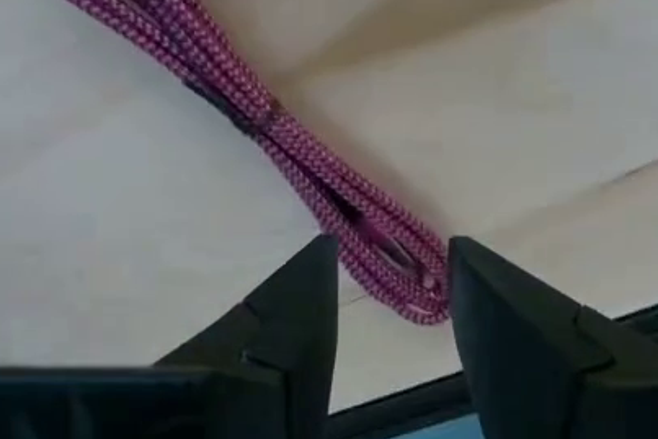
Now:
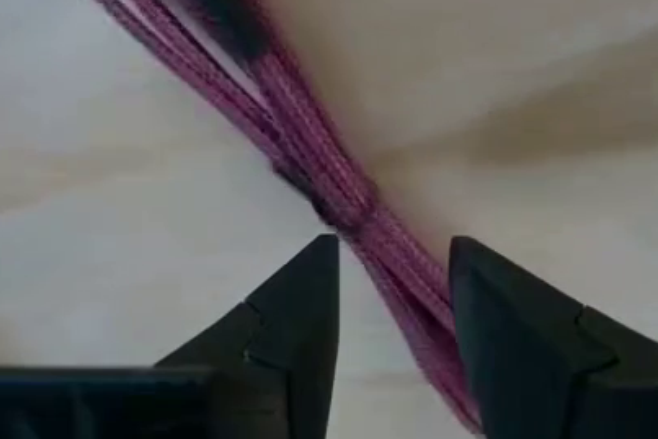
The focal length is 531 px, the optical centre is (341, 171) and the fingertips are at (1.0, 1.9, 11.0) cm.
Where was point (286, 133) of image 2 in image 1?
[193, 55]
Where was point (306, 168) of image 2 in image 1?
[215, 84]
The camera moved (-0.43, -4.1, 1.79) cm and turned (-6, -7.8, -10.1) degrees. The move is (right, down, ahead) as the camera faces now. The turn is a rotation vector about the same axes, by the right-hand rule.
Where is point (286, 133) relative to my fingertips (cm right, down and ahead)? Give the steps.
Match in image 1: (193, 55)
Lens distortion: small
Corrected for the turn = (193, 55) rotated by (6, 7.8, 10.1) degrees = (292, -19)
Shift in y = -19 - 133 = -152 px
Pixels from centre = -19 - 171 = -190 px
Depth = (focal length × move down - pixels from centre × move ahead) / shift = (531 × (-4.1) - (-190) × 1.79) / (-152) = (-2177.1 - (-340.1)) / (-152) = -1837 / (-152) = 12.1 cm
Right of the camera = (x - centre x) × depth / focal length = (286 - 341) × 12.1 / 531 = -1.3 cm
Down from the camera = (y - centre y) × depth / focal length = (133 - 171) × 12.1 / 531 = -0.9 cm
From the fingertips = (right, down, depth) - fingertips = (-1.3, -0.9, 12.1) - (1.0, 1.9, 11.0) = (-2.3, -2.8, 1.1) cm
Between the fingers? no
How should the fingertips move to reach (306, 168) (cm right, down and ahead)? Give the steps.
Match in image 1: (215, 84)
Lens distortion: small
Corrected for the turn = (215, 84) rotated by (6, 7.8, 10.1) degrees = (309, 14)
Shift in y = 14 - 168 = -154 px
Pixels from centre = 14 - 171 = -157 px
Depth = (focal length × move down - pixels from centre × move ahead) / shift = (531 × (-4.1) - (-157) × 1.79) / (-154) = (-2177.1 - (-281.03)) / (-154) = -1896.07 / (-154) = 12.3 cm
Right of the camera = (x - centre x) × depth / focal length = (306 - 341) × 12.3 / 531 = -0.8 cm
Down from the camera = (y - centre y) × depth / focal length = (168 - 171) × 12.3 / 531 = -0.1 cm
From the fingertips = (right, down, depth) - fingertips = (-0.8, -0.1, 12.3) - (1.0, 1.9, 11.0) = (-1.8, -2.0, 1.3) cm
Between the fingers? no
